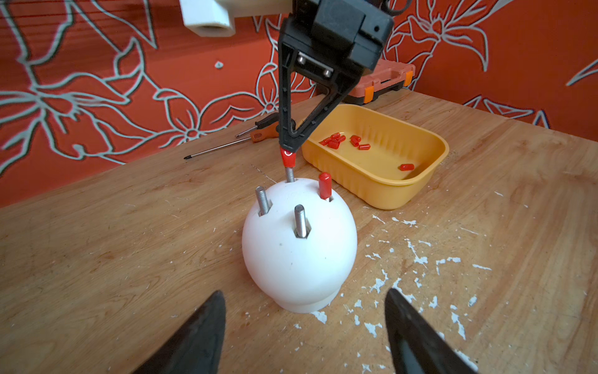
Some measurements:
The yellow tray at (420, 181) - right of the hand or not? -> Yes
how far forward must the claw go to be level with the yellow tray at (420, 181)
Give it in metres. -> 0.203 metres
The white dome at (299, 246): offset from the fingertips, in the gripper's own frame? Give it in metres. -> 0.003 metres to the left, 0.036 metres down, 0.070 metres forward
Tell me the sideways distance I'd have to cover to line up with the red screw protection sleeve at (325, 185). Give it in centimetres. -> 2.1 centimetres to the right
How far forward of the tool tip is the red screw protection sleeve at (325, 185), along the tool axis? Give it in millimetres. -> 108 millimetres
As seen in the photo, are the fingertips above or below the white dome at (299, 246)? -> Below
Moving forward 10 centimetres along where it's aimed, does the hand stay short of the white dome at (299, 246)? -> No
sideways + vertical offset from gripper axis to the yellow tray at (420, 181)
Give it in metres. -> 0.168 metres to the right, 0.046 metres down
